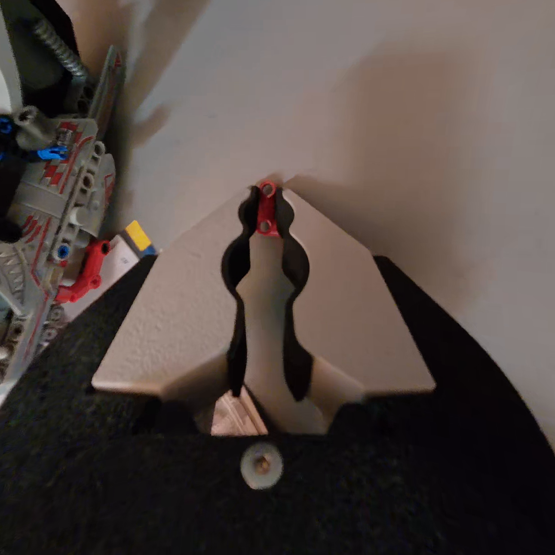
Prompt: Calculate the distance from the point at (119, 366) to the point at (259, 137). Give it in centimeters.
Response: about 12.0 centimeters

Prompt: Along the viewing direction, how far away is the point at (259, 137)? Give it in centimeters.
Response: about 15.4 centimeters

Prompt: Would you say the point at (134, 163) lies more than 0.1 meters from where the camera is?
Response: yes

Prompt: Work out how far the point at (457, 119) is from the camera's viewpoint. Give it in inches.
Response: about 5.4 inches

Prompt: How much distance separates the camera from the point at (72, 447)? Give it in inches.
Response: about 2.3 inches

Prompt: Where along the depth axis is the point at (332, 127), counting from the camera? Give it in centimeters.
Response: about 14.7 centimeters

